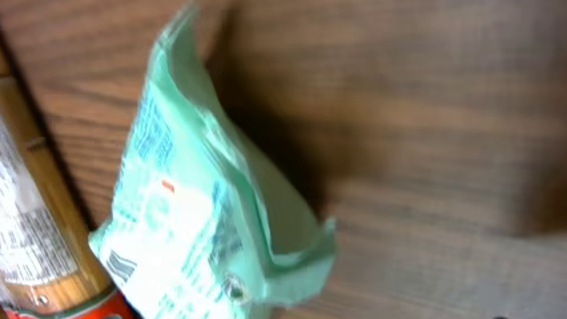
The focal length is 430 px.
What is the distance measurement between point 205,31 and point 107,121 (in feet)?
0.214

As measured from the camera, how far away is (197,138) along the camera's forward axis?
0.104 meters

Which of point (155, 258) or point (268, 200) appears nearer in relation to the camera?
point (268, 200)

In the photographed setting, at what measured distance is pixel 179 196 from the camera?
4.72 inches

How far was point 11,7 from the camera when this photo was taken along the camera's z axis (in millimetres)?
175

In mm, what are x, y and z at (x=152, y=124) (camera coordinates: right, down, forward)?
(-34, -9, 114)

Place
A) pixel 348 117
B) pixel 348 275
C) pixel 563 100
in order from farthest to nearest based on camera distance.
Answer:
pixel 348 275, pixel 348 117, pixel 563 100

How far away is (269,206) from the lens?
0.354ft

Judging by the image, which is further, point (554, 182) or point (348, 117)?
point (348, 117)

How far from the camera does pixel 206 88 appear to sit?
0.110 metres

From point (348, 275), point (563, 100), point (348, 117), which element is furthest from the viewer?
point (348, 275)

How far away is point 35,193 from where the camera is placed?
0.612 feet

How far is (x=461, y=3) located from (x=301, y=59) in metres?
0.043

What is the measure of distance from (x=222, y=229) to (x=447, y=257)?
63 mm

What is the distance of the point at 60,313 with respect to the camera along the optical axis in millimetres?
199

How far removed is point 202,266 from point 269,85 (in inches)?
2.25

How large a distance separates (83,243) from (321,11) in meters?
0.155

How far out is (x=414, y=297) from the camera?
0.129 meters

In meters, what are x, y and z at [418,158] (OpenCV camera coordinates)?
(0.036, 0.000, 0.112)

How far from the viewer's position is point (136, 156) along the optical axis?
126 mm

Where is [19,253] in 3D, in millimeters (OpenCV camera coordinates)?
(-116, 41, 191)

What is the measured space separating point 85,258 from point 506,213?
178 mm
